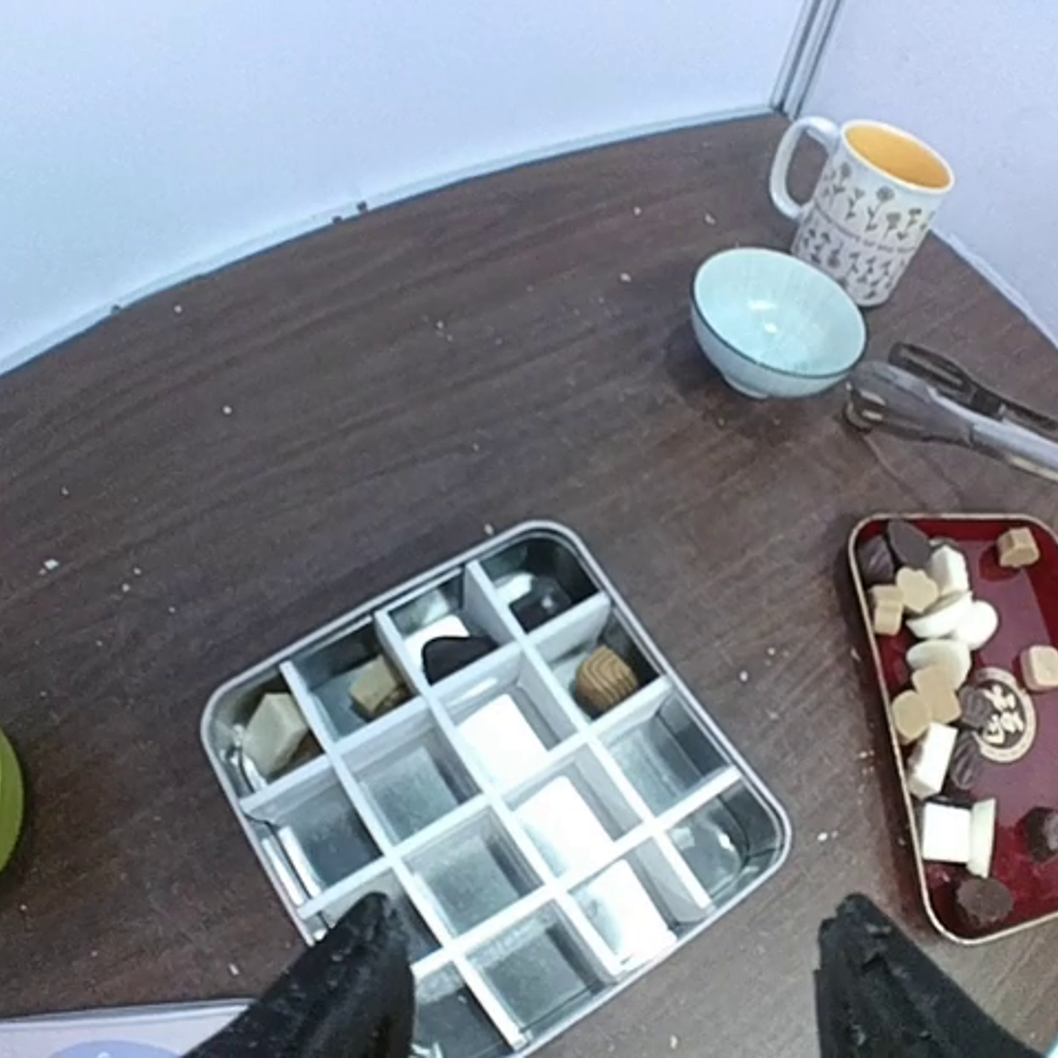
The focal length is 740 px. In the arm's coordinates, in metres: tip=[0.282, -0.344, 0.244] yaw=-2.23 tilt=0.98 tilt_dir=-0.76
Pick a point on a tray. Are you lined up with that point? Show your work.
Tray: pixel (547, 902)
Spot straight below the gripper: (533, 948)
Error right in the image ~ 0.002 m
Error up in the image ~ 0.017 m
Image right, in the arm's axes = (cos(yaw), sin(yaw)) = (cos(-2.23), sin(-2.23)) = (-0.612, -0.790)
Image up, in the arm's axes = (-sin(yaw), cos(yaw)) = (0.790, -0.612)
Move = error right * image right + error up * image up = 0.002 * (-0.612, -0.790) + 0.017 * (0.790, -0.612) = (0.012, -0.012) m
Goal = tip + move = (0.282, -0.344) + (0.012, -0.012) = (0.294, -0.356) m
Distance to move = sqrt(0.012**2 + (-0.012)**2) = 0.017 m
Lined up (within 0.02 m)? 0.017 < 0.02, so yes
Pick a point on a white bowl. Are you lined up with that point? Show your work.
White bowl: pixel (776, 325)
Spot straight below the gripper: (533, 948)
Error right in the image ~ 0.137 m
Error up in the image ~ 0.365 m
Image right, in the arm's axes = (cos(yaw), sin(yaw)) = (cos(-2.23), sin(-2.23)) = (-0.612, -0.790)
Image up, in the arm's axes = (-sin(yaw), cos(yaw)) = (0.790, -0.612)
Move = error right * image right + error up * image up = 0.137 * (-0.612, -0.790) + 0.365 * (0.790, -0.612) = (0.205, -0.332) m
Goal = tip + move = (0.282, -0.344) + (0.205, -0.332) = (0.487, -0.676) m
Distance to move = sqrt(0.205**2 + (-0.332)**2) = 0.390 m
Lined up (within 0.02 m)? 0.390 >= 0.02, so no
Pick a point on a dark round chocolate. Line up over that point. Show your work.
Dark round chocolate: pixel (909, 541)
Spot straight below the gripper: (533, 948)
Error right in the image ~ 0.201 m
Error up in the image ~ 0.210 m
Image right, in the arm's axes = (cos(yaw), sin(yaw)) = (cos(-2.23), sin(-2.23)) = (-0.612, -0.790)
Image up, in the arm's axes = (-sin(yaw), cos(yaw)) = (0.790, -0.612)
Move = error right * image right + error up * image up = 0.201 * (-0.612, -0.790) + 0.210 * (0.790, -0.612) = (0.043, -0.287) m
Goal = tip + move = (0.282, -0.344) + (0.043, -0.287) = (0.325, -0.631) m
Distance to move = sqrt(0.043**2 + (-0.287)**2) = 0.290 m
Lined up to begin with (within 0.02 m)? 0.290 >= 0.02, so no
